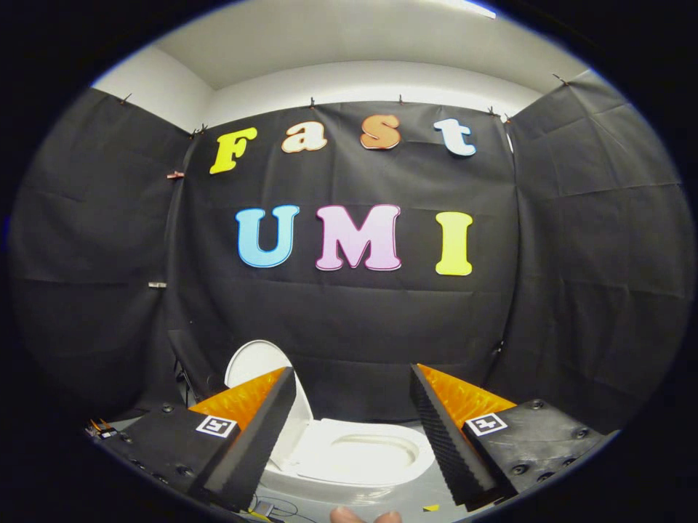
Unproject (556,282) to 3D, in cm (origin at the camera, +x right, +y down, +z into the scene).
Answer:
(81.3, 8.5, 66.8)

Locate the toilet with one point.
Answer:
[357, 457]

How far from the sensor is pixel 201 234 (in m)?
1.087

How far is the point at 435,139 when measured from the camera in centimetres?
99.8

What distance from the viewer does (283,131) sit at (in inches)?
44.12

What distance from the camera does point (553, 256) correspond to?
2.285 ft

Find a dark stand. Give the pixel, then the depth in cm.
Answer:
[186, 370], 94.0 cm

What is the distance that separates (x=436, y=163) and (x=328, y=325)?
38.69 inches

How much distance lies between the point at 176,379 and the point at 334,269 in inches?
46.55

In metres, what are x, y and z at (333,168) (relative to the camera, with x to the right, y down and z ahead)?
(-0.077, -0.512, 1.058)

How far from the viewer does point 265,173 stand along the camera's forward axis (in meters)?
1.095

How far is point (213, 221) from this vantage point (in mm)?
1091

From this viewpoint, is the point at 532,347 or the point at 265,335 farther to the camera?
the point at 265,335

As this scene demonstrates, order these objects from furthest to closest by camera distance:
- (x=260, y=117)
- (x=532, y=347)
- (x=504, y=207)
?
1. (x=260, y=117)
2. (x=504, y=207)
3. (x=532, y=347)

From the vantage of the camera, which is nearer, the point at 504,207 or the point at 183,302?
the point at 504,207

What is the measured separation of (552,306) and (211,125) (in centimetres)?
230.6

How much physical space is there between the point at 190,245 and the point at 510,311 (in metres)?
1.654

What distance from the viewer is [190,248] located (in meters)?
1.082

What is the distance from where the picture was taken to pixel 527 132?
76.6cm
